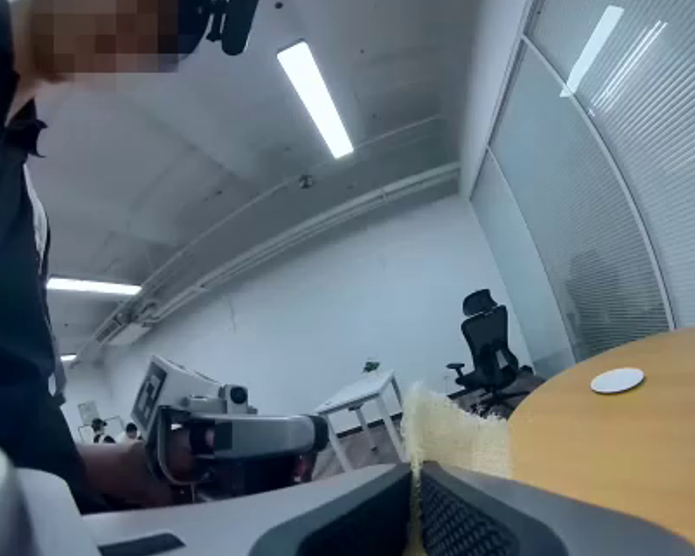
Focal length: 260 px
Depth estimate for the plate, please. Not visible? Then just say "None". 40 centimeters
dist pixel column 584, row 151 to pixel column 229, row 295? 465 centimeters
